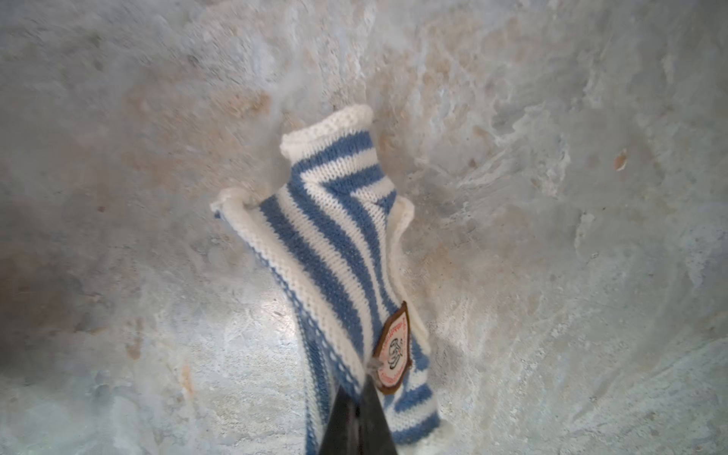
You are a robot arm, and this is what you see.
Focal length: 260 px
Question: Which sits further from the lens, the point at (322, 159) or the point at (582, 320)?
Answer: The point at (582, 320).

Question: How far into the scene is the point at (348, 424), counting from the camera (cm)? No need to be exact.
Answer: Approx. 7 centimeters.

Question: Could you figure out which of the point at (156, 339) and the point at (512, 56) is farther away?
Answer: The point at (156, 339).

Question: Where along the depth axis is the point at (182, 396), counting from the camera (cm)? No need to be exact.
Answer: Approx. 19 centimeters.

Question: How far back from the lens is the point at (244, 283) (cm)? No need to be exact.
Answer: Approx. 17 centimeters.

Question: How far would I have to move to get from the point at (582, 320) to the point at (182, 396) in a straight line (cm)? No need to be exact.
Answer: Approx. 28 centimeters.

